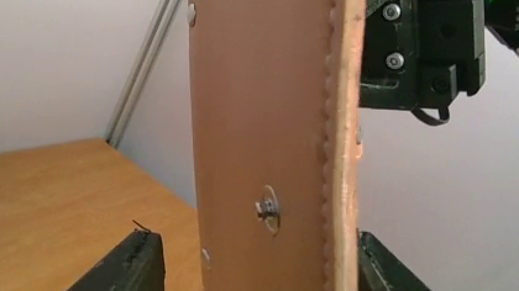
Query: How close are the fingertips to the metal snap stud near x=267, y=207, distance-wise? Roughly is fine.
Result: roughly 1 cm
